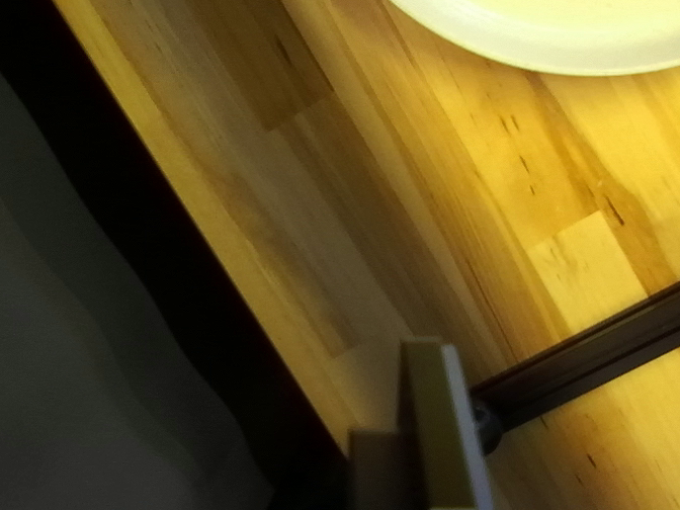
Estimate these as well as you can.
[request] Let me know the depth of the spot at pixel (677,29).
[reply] 43.5cm
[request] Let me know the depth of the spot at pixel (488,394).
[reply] 48.1cm
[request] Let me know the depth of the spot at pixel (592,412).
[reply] 48.0cm
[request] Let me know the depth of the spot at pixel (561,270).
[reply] 46.7cm
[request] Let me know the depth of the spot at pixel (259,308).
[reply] 48.9cm
